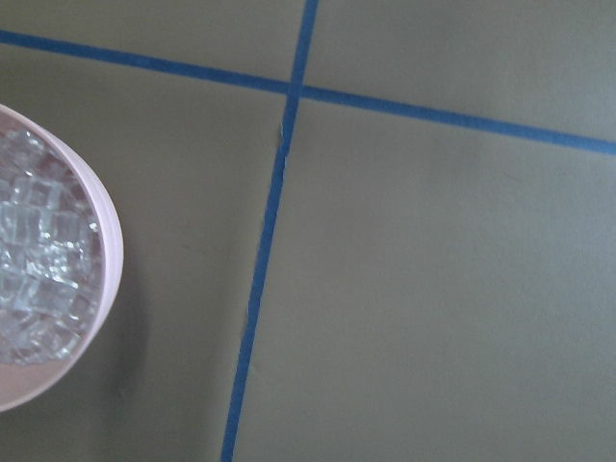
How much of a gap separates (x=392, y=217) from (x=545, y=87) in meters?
0.157

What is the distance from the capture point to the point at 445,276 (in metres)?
0.362

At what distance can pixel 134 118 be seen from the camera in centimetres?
35.3

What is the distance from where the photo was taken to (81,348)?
0.274 metres

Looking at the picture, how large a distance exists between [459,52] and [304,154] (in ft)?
0.474

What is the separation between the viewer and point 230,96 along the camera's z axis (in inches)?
13.83

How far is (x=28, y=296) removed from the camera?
30.2cm

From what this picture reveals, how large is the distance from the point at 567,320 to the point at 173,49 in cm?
38.5

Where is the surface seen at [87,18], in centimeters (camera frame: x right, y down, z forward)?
(-17.4, -16.5, 34.8)

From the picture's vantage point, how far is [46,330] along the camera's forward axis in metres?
0.306

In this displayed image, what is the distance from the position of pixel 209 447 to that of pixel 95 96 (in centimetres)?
30.1

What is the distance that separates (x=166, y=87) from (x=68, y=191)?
11.0cm

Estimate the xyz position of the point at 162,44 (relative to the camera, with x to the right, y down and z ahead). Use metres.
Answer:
(-0.115, -0.145, 0.349)

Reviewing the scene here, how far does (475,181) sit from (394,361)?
16.1 cm

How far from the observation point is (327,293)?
14.31 inches

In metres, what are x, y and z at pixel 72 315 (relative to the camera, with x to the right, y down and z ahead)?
(-0.164, 0.059, 0.308)

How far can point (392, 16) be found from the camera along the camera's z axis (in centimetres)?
34.6

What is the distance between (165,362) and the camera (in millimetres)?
369
